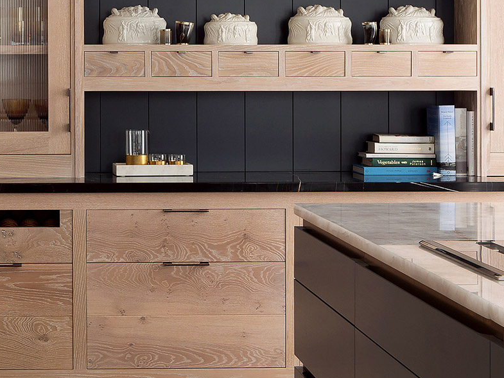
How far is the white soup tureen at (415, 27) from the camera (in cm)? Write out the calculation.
Edges: (378, 24), (443, 24)
Actual size ≈ 25.2 cm
Size in pixels = 443 − 378 = 65 px
Focal length ≈ 930 px
Depth = focal length × actual size / size in pixels = 930 × 25.2 / 65 = 360.6 cm
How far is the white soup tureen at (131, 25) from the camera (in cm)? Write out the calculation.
Edges: (102, 24), (166, 24)
Actual size ≈ 24.5 cm
Size in pixels = 166 − 102 = 64 px
Depth = focal length × actual size / size in pixels = 930 × 24.5 / 64 = 356.0 cm
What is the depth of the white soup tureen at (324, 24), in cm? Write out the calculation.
Edges: (287, 24), (351, 24)
Actual size ≈ 24.7 cm
Size in pixels = 351 − 287 = 64 px
Depth = focal length × actual size / size in pixels = 930 × 24.7 / 64 = 358.9 cm
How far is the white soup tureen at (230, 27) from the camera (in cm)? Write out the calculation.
Edges: (203, 28), (257, 28)
Actual size ≈ 20.4 cm
Size in pixels = 257 − 203 = 54 px
Depth = focal length × actual size / size in pixels = 930 × 20.4 / 54 = 351.3 cm
